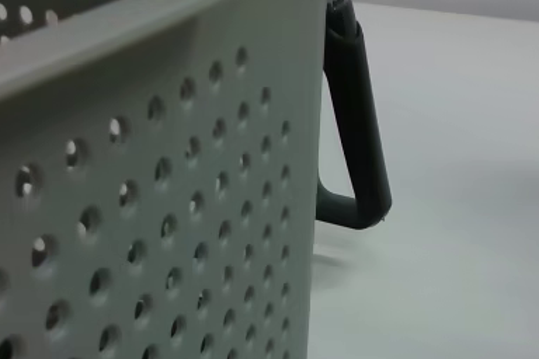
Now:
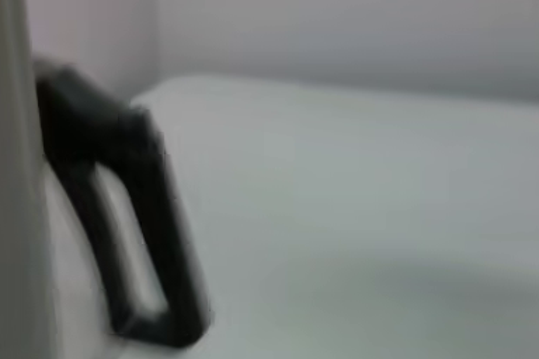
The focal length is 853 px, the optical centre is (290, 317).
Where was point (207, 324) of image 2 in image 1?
[385, 208]
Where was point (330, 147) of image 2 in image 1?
[479, 68]
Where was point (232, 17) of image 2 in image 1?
out of view
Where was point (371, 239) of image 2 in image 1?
[527, 149]
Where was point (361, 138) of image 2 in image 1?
[510, 60]
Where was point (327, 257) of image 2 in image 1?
[485, 164]
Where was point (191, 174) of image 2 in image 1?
hidden
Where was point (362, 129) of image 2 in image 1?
[511, 52]
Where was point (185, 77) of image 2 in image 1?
hidden
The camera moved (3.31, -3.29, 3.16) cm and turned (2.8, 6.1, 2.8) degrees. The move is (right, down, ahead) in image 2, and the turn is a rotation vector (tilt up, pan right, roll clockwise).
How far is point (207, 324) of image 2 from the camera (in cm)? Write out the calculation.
Same point in image 1: (385, 208)
Lens distortion: small
Without the rotation = (385, 208) rotated by (-2.8, -6.1, -2.8) degrees = (289, 248)
Shift in x = 289 − 207 = 82 px
Pixels from centre = 289 − 290 = -1 px
Depth = (focal length × move right − pixels from centre × move ahead) / shift = (853 × 3.31 − (-1) × 3.16) / 82 = (2823.43 − (-3.16)) / 82 = 2826.59 / 82 = 34.5 cm
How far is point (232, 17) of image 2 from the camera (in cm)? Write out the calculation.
Same point in image 1: out of view, so can't triangulate
Depth ≈ 77.0 cm
